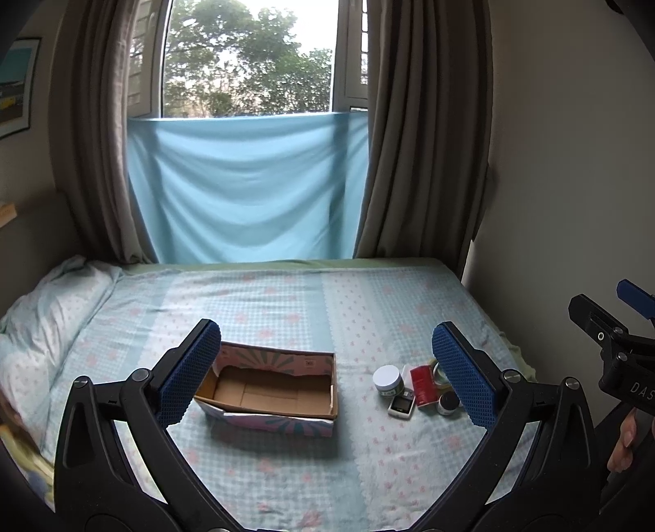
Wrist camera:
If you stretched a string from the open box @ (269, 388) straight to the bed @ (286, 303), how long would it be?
33.9 cm
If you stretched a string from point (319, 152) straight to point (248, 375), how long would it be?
94.8 cm
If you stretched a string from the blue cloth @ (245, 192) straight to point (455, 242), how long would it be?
103.8 cm
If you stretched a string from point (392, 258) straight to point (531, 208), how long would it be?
66.9 cm
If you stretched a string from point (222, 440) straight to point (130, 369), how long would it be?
37.2 cm
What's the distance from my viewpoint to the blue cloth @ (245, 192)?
113.3 cm
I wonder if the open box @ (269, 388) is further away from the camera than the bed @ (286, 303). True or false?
false
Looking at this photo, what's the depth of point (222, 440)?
41.2 cm
